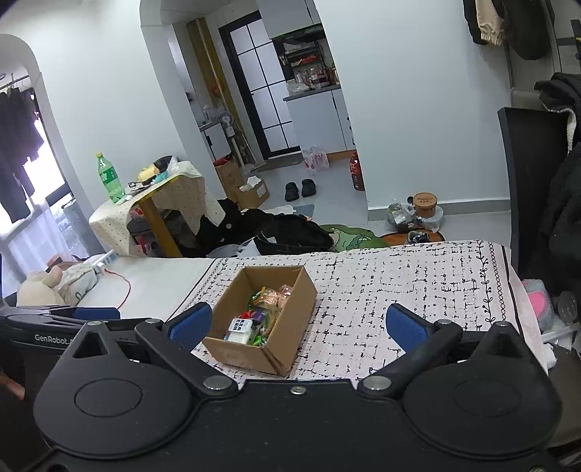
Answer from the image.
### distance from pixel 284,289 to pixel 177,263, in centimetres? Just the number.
53.2

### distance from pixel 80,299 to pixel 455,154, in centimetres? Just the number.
199.5

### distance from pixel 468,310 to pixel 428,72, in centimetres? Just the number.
118.8

